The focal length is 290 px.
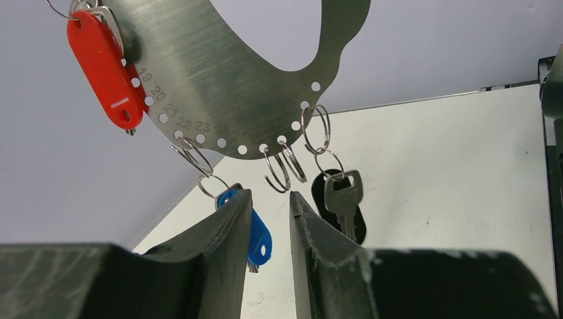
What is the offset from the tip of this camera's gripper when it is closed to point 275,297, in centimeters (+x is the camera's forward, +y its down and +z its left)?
(23.3, 16.2, 0.1)

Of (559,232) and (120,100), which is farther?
(559,232)

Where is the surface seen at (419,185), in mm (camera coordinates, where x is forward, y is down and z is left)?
(428, 34, -209)

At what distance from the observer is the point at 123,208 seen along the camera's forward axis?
66.9cm

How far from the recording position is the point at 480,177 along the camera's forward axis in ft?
1.292

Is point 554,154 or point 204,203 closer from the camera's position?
point 554,154

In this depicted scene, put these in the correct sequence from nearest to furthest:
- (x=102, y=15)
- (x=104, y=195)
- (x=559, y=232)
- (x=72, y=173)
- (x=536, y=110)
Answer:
(x=102, y=15) < (x=559, y=232) < (x=536, y=110) < (x=72, y=173) < (x=104, y=195)

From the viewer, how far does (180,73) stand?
0.420ft

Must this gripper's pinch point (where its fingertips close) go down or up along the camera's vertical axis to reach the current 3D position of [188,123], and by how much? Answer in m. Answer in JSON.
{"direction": "up", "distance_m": 0.035}

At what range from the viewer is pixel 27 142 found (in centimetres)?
53.1

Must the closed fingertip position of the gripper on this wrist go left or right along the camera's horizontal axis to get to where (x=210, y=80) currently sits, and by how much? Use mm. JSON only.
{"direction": "left", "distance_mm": 27}

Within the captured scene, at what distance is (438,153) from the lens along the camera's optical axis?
1.532ft

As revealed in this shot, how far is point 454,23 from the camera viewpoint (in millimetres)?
567

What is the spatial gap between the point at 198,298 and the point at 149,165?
0.728 m

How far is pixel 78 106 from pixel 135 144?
0.455 ft

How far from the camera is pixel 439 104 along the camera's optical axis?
58.1 centimetres

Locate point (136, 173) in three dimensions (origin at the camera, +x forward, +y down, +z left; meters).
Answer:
(0.692, 0.024, 0.347)

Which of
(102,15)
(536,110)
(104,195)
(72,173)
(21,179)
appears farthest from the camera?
(104,195)

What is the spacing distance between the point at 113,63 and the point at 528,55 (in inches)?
27.80

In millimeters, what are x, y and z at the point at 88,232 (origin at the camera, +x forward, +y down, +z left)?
(614, 151, 413)

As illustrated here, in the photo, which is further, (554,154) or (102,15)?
(554,154)

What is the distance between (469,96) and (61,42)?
2.681ft

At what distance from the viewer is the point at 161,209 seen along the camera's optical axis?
74.3 centimetres

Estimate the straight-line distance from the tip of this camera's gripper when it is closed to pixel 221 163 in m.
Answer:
0.691

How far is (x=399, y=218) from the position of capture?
0.396 metres

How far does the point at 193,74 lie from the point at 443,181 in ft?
1.330

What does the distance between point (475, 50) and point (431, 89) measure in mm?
114
